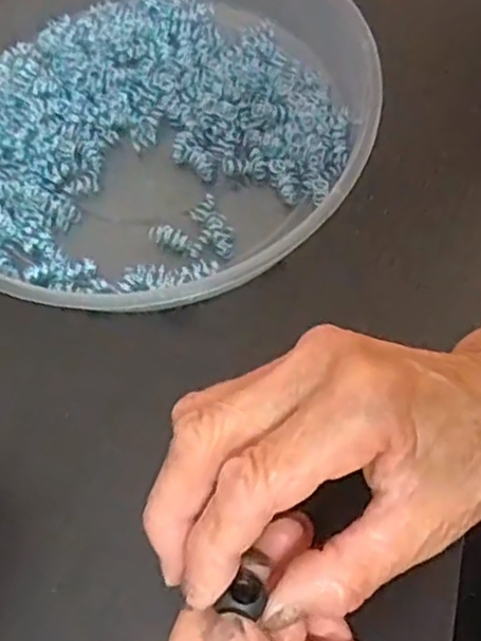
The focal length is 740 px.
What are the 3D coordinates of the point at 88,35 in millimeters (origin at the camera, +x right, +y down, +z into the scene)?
(-83, -157, 420)

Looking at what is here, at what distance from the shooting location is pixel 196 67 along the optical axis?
40.3cm

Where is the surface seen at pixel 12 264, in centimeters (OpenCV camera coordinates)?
(-10.5, -2.6, 35.5)

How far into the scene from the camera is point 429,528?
0.219 m

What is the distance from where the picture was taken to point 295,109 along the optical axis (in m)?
0.376

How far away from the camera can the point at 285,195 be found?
360 mm

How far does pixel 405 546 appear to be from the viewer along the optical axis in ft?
0.717

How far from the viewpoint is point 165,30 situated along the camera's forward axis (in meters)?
0.418

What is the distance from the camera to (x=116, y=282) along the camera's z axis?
0.343 m

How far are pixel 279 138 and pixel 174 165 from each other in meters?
0.054

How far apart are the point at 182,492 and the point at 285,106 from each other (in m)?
0.227

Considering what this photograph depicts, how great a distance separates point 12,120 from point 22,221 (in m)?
0.063

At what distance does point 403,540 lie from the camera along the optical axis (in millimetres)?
218

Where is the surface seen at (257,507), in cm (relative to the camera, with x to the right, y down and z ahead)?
(0.5, 5.3, 20.7)

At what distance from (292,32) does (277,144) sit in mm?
87

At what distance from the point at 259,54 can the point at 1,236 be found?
0.164 m

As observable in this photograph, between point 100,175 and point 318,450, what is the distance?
0.223 meters

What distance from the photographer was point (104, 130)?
38.9 centimetres
